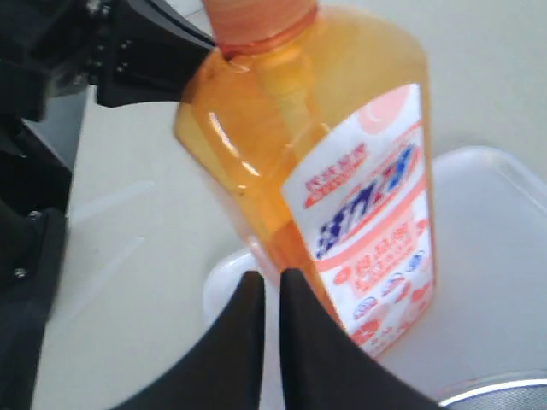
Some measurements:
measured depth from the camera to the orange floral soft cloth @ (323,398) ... Orange floral soft cloth not visible.
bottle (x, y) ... (342,171)
